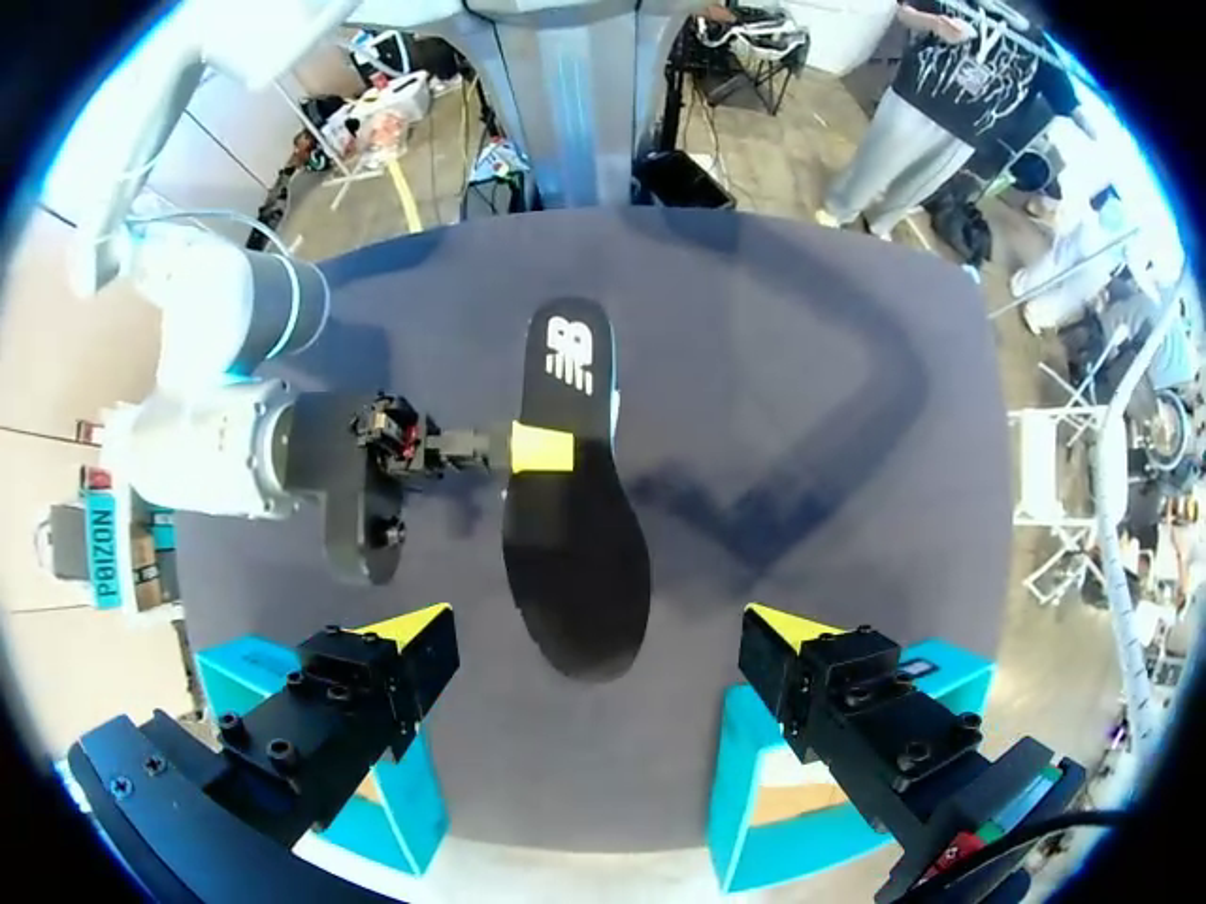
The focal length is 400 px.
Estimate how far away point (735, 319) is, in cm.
45.8
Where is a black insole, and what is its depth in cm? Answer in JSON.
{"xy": [575, 554], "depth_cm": 23.4}
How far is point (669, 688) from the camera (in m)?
0.423
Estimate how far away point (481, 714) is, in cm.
42.6
